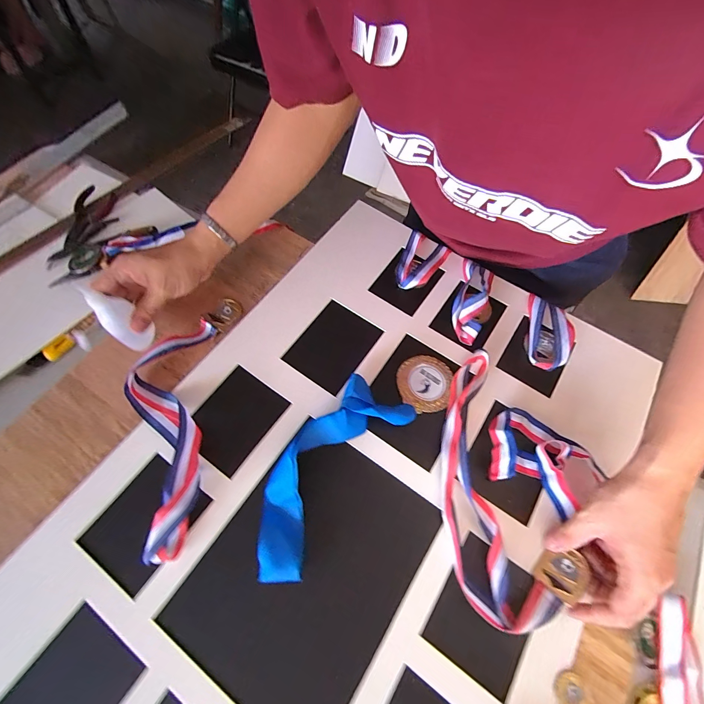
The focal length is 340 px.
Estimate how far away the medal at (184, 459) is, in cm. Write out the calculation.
Opposite edges: (176, 335), (147, 565)
True size parallel to the image plane ≈ 26.7 cm
Size in the image = √((176 − 147)² + (565 − 335)²) = 232 px
Depth = focal length × true size ÷ size in the image = 340 × 26.7 ÷ 232 = 39.1 cm
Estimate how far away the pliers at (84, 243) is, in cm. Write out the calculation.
Opposite edges: (109, 193), (66, 282)
True size parallel to the image plane ≈ 14.4 cm
Size in the image = √((109 − 66)² + (282 − 193)²) = 99 px
Depth = focal length × true size ÷ size in the image = 340 × 14.4 ÷ 99 = 49.5 cm
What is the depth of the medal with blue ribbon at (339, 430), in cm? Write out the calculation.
Opposite edges: (390, 405), (262, 584)
True size parallel to the image plane ≈ 24.6 cm
Size in the image = √((390 − 262)² + (584 − 405)²) = 220 px
Depth = focal length × true size ÷ size in the image = 340 × 24.6 ÷ 220 = 38.0 cm
